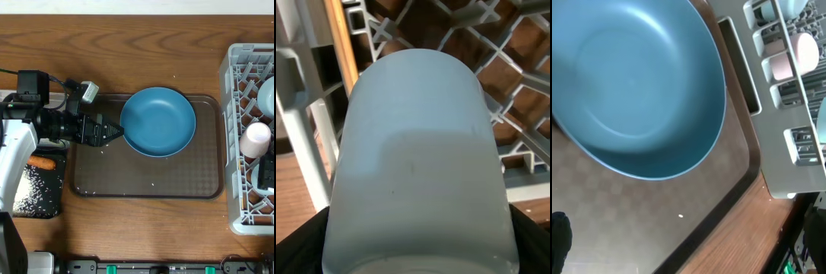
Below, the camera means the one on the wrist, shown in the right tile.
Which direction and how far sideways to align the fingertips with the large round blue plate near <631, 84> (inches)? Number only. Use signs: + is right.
-2.3
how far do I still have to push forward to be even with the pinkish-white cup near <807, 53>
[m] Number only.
0.302
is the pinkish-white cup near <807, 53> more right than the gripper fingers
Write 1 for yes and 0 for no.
1
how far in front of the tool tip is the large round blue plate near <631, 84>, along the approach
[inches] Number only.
7.6
